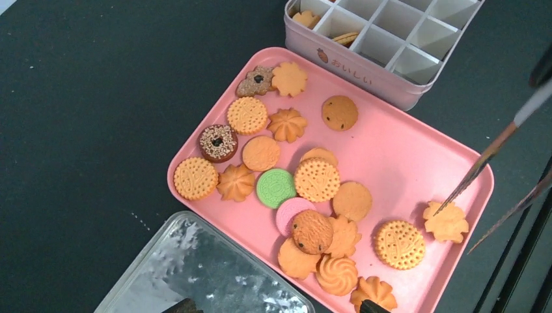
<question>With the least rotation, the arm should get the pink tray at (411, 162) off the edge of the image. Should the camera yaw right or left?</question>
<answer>left</answer>
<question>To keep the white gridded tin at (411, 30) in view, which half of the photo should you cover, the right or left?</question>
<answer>left</answer>
